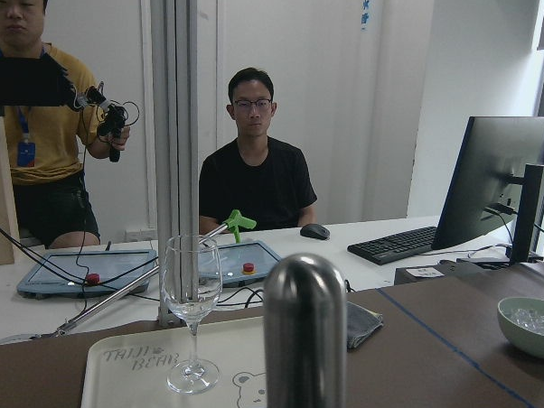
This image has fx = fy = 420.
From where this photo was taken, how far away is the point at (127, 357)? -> 60.7 cm
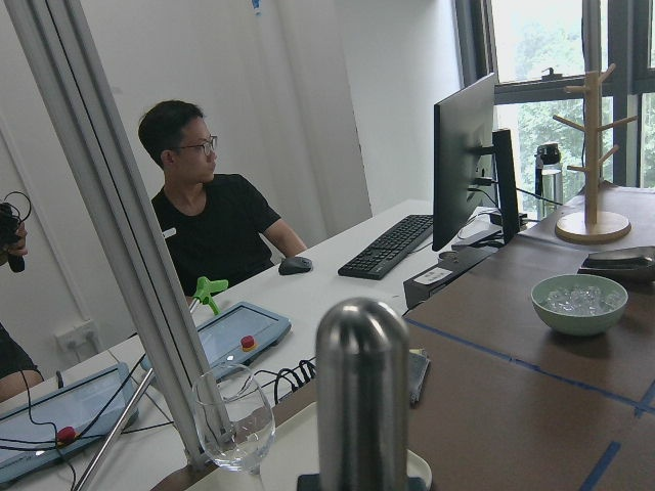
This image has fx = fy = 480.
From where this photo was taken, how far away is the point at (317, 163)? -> 263.2 cm
